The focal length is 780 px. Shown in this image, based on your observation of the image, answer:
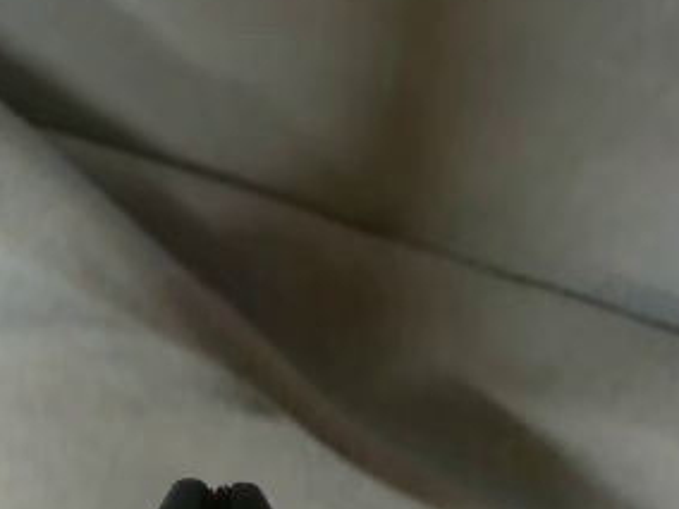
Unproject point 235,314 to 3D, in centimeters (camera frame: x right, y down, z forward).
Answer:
(-1.5, 0.8, 10.8)

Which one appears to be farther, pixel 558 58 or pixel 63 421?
pixel 63 421

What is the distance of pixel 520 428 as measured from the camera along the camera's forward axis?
0.11m

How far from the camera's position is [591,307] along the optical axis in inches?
4.17

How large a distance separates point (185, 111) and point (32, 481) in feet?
0.21

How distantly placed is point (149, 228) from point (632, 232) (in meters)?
0.06

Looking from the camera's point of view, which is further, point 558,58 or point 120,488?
point 120,488

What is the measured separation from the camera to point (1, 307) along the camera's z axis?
0.11 meters

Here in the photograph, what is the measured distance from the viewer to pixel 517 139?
9.7 centimetres

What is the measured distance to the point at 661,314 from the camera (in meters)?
0.11

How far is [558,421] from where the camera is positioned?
0.361 ft

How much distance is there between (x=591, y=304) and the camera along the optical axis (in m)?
0.11

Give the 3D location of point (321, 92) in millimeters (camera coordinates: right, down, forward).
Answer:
(-3, -20, 97)

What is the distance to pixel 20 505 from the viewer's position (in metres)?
0.12

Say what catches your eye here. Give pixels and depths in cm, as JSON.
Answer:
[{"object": "blue cloth", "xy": [460, 77], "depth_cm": 9.4}]

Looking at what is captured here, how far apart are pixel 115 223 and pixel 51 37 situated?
0.03 m

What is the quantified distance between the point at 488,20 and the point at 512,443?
0.06 m
